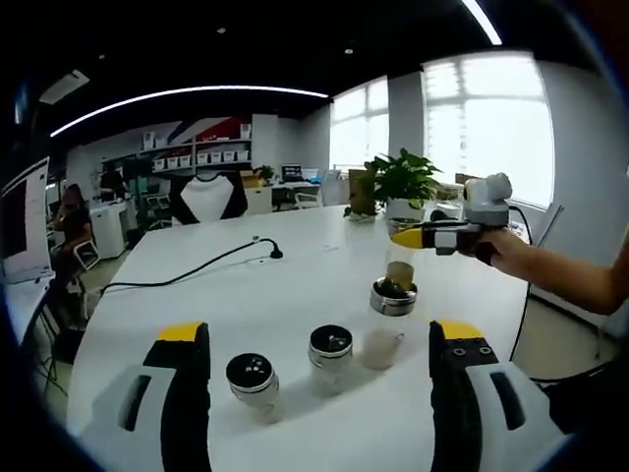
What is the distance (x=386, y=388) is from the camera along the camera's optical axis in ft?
0.643

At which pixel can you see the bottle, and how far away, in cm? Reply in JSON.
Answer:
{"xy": [400, 268], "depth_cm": 30.1}

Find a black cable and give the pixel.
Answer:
(187, 273)

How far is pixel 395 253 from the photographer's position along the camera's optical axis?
0.302 meters

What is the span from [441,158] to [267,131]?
13.688ft

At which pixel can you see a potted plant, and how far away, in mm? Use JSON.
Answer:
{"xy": [398, 187], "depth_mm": 904}

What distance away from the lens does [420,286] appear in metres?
0.429

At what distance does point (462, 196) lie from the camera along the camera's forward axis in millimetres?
1559

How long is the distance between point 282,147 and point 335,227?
15.523ft

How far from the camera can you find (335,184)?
1.878 m

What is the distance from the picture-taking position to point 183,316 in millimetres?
304

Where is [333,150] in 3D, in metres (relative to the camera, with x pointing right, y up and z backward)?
(0.268, 1.759, -4.136)

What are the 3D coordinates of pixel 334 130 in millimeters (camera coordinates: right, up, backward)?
(288, 2184, -3972)

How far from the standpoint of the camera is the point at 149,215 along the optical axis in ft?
10.936

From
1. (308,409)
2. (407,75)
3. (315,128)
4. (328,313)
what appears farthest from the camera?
(315,128)

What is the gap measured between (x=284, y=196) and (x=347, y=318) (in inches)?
150.12

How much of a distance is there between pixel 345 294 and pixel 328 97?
4.602 m

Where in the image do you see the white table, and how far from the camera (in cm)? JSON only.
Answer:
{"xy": [295, 285], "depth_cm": 44.1}

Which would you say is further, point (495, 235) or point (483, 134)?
point (483, 134)

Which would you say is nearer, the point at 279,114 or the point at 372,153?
the point at 372,153

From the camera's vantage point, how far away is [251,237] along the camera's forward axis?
741 millimetres
